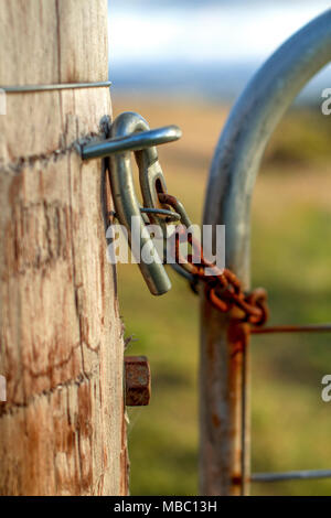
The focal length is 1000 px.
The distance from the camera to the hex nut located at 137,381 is 44 centimeters.
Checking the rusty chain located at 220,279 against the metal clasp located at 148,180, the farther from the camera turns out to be the rusty chain.
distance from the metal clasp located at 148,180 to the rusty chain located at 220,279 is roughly 10 centimeters
